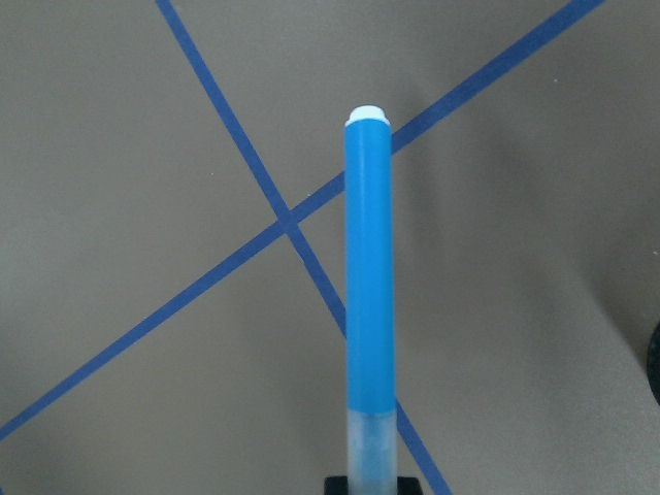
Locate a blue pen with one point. <368, 290>
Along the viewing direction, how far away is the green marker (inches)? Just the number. can't see any green marker
